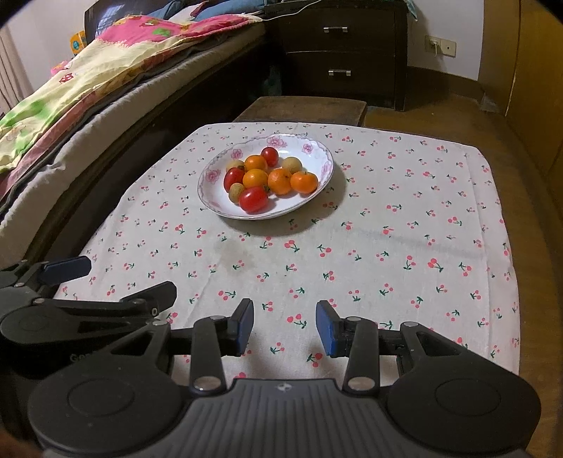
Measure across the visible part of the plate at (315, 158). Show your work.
Actual size ≈ 18.0 cm
Opposite edges: (197, 187), (333, 167)
Size in pixels = √((333 - 197)² + (187 - 167)²) = 137 px
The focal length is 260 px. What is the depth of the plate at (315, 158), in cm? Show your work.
Depth = focal length · actual size / size in pixels = 260 · 18.0 / 137 = 34.2 cm
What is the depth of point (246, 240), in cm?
31.0
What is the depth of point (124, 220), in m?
0.369
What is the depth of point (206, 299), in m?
0.271
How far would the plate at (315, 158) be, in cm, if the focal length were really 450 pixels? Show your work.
Depth = focal length · actual size / size in pixels = 450 · 18.0 / 137 = 59.1 cm
